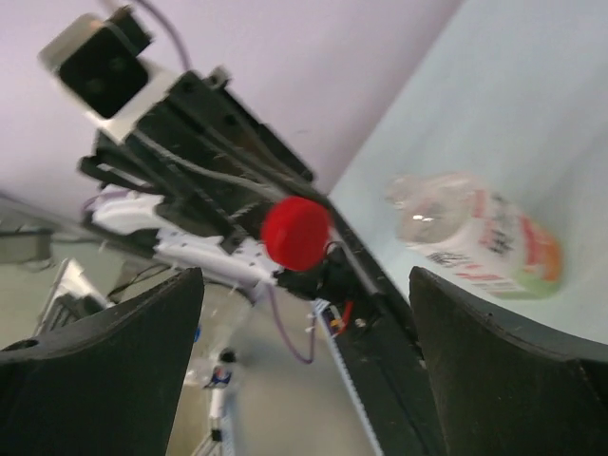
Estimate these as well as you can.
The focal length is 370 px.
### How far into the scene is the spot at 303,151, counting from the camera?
about 0.840 metres

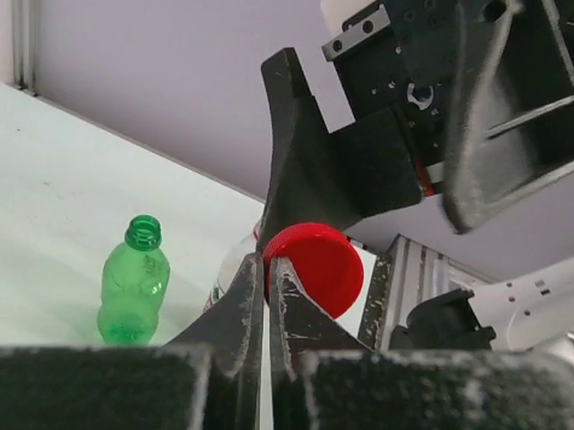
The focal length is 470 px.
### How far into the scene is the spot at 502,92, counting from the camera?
about 0.174 metres

